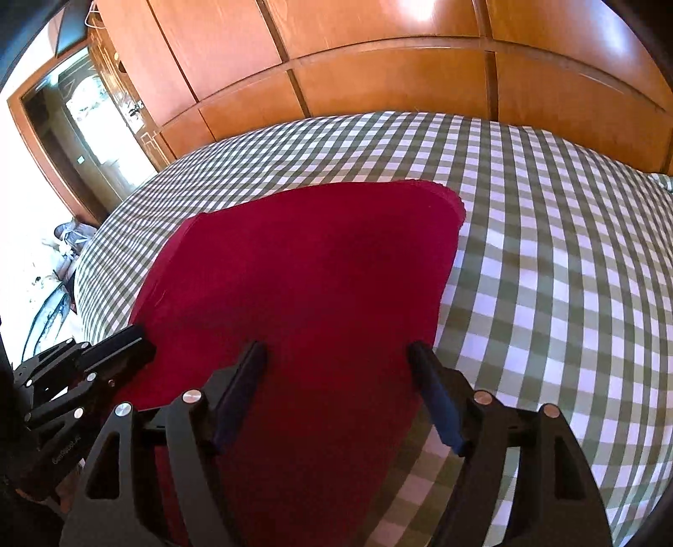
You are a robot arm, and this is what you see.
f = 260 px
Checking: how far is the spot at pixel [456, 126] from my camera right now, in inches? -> 11.7 inches.
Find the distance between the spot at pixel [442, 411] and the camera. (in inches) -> 2.9 inches.
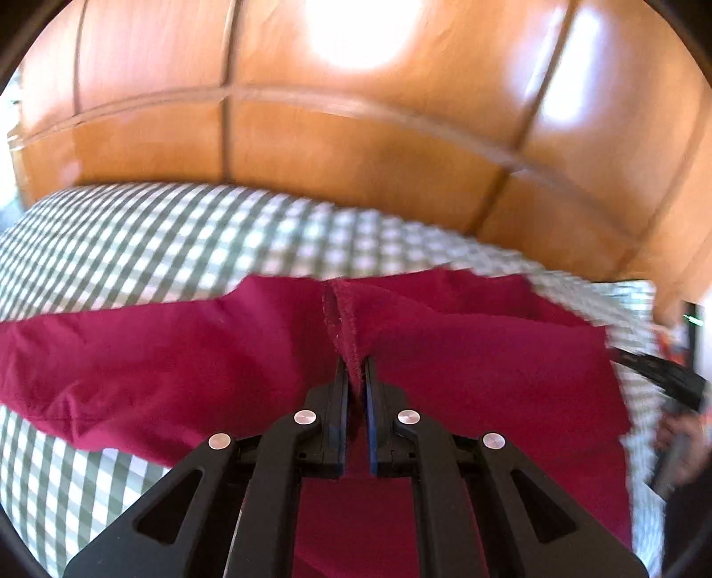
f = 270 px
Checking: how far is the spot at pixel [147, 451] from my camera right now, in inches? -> 4.4 inches.
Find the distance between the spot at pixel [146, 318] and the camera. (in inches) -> 6.6 inches.
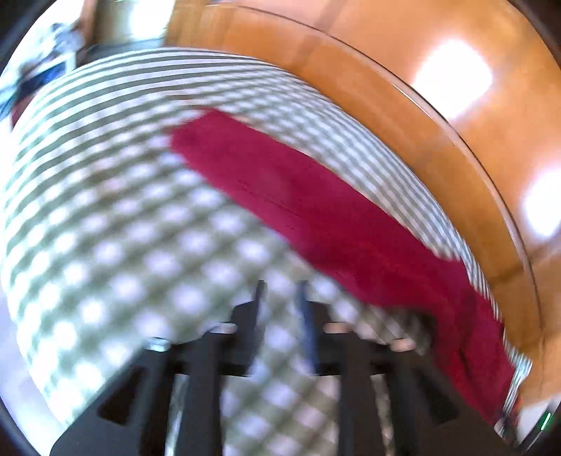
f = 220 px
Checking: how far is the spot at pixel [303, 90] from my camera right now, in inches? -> 13.2 inches.
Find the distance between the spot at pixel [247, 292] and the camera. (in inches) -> 5.1 inches.
